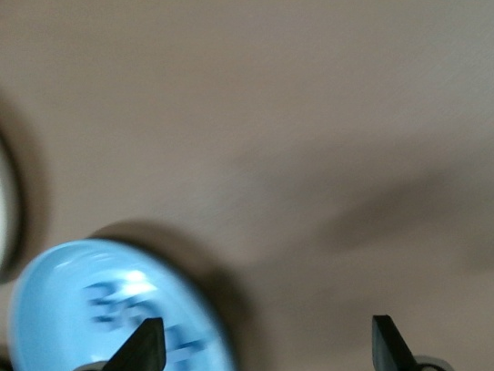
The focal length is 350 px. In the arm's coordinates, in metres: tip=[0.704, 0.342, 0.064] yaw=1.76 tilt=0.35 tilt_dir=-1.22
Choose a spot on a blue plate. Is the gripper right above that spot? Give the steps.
Blue plate: pixel (84, 295)
Spot straight below the gripper: (308, 271)
Error right in the image ~ -0.177 m
Error up in the image ~ -0.035 m
Image right, in the arm's axes = (cos(yaw), sin(yaw)) = (cos(1.76), sin(1.76)) = (-0.188, 0.982)
Image up, in the arm's axes = (-sin(yaw), cos(yaw)) = (-0.982, -0.188)
Move = error right * image right + error up * image up = -0.177 * (-0.188, 0.982) + (-0.035) * (-0.982, -0.188) = (0.068, -0.167) m
New position = tip + move = (0.704, 0.342) + (0.068, -0.167) = (0.772, 0.175) m
Distance to move = sqrt(0.068**2 + (-0.167)**2) = 0.180 m
Lined up (within 0.02 m)? 0.180 >= 0.02, so no
